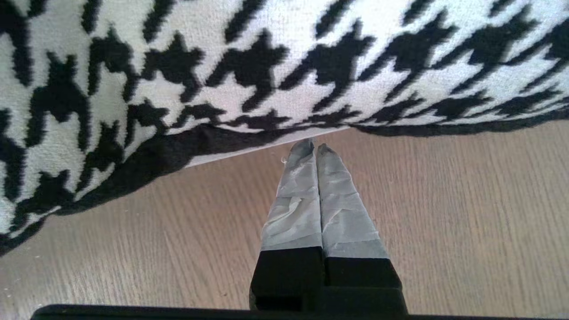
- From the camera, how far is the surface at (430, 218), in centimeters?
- approx. 29.2 cm
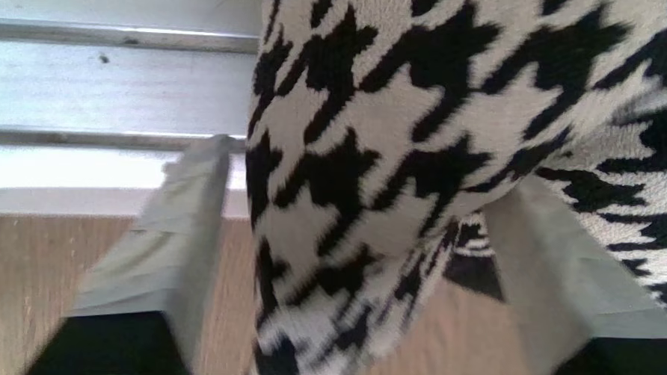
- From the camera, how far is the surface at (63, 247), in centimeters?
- approx. 28.4 cm
